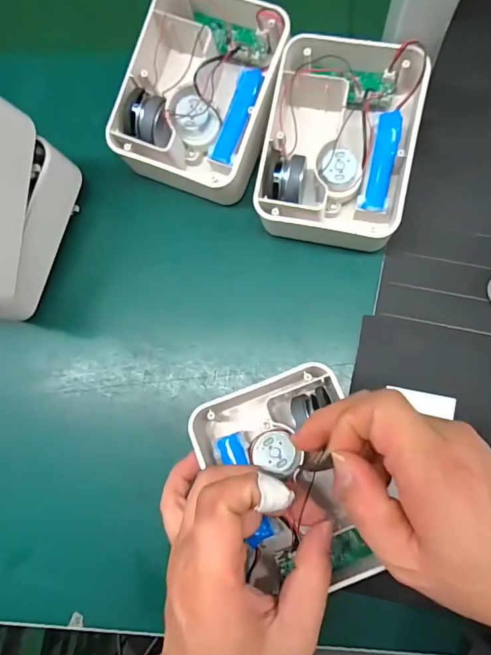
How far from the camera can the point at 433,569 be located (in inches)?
6.46

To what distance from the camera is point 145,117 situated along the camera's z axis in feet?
1.006

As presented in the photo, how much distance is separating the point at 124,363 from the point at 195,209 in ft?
0.433

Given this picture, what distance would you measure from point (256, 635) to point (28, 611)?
21.6 centimetres

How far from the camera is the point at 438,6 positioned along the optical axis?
0.258 meters

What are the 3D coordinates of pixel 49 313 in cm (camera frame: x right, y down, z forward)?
(-15.6, -1.0, 34.9)

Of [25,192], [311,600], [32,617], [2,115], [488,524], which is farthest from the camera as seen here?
[32,617]

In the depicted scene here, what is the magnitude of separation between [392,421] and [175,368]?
182 millimetres

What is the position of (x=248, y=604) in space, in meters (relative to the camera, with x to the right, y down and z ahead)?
(0.001, 0.129, 0.187)

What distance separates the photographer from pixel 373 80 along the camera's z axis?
0.310m

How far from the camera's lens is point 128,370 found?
1.052 ft

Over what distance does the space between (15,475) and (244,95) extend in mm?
336

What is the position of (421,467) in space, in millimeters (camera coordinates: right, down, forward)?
(73, 58, 166)

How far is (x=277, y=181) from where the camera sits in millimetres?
292

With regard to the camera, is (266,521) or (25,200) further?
(25,200)

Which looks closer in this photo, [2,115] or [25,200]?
[2,115]

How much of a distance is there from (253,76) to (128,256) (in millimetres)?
164

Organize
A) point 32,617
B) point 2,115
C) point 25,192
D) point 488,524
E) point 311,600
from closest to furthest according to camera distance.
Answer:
point 488,524, point 311,600, point 2,115, point 25,192, point 32,617

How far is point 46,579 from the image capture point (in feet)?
1.044

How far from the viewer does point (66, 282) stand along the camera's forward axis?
0.352 metres

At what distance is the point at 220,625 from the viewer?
0.178 meters

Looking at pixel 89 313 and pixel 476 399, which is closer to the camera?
pixel 476 399

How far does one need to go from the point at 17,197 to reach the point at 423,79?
0.884 feet
